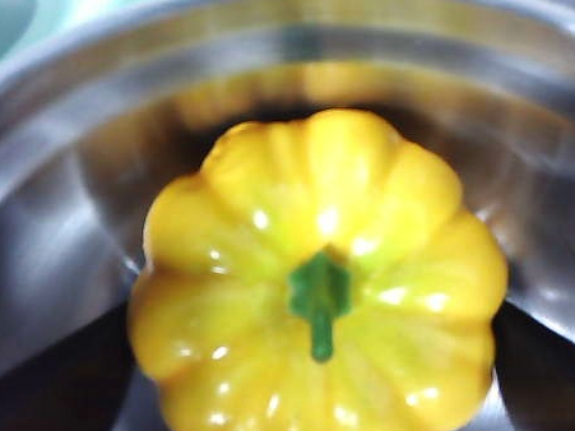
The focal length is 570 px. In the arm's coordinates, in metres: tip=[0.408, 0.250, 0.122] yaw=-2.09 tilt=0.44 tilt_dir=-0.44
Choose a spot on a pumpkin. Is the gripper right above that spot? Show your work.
Pumpkin: at (318, 296)
Going straight down, the gripper lands at: (316, 319)
Gap right in the image ≈ 0.001 m
Gap up in the image ≈ 0.009 m
Image right, in the arm's axes = (cos(yaw), sin(yaw)) = (cos(-2.09), sin(-2.09)) = (-0.496, -0.868)
Image up, in the arm's axes = (-sin(yaw), cos(yaw)) = (0.868, -0.496)
Move = gap right × image right + gap up × image up = 0.001 × (-0.496, -0.868) + 0.009 × (0.868, -0.496) = (0.007, -0.005) m
New position = tip + move = (0.408, 0.250) + (0.007, -0.005) = (0.415, 0.245) m
Length of the move = √(0.007² + (-0.005)²) = 0.009 m
Lined up (within 0.02 m)? 0.009 < 0.02, so yes
